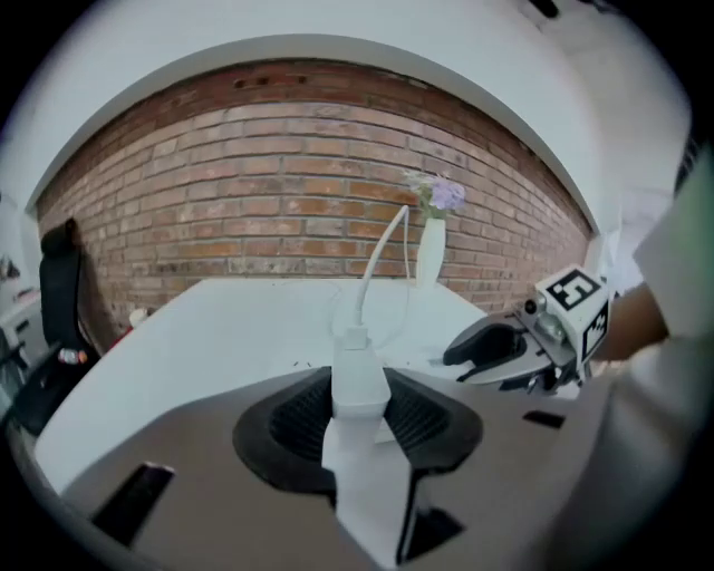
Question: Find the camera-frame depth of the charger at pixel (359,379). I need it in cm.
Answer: 9.1

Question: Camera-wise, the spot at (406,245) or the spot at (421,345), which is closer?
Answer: spot at (421,345)

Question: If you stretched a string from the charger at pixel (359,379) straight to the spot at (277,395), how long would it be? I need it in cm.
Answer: 4.7

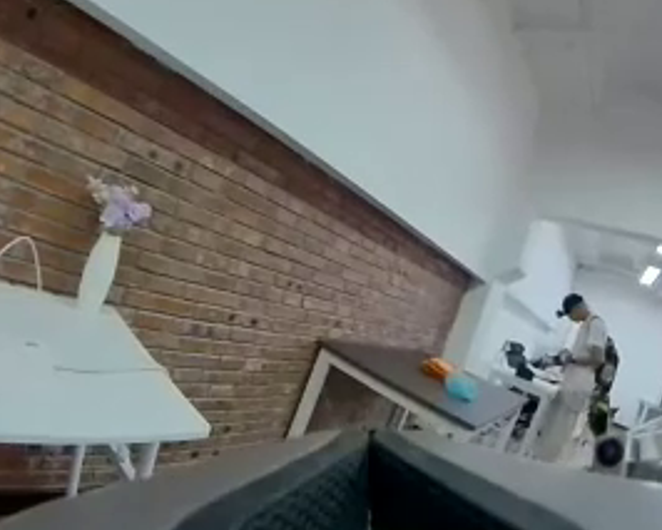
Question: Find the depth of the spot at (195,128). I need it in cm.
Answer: 107.6

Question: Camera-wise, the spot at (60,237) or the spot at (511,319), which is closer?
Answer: spot at (60,237)

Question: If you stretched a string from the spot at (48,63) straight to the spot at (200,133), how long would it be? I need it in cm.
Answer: 46.6

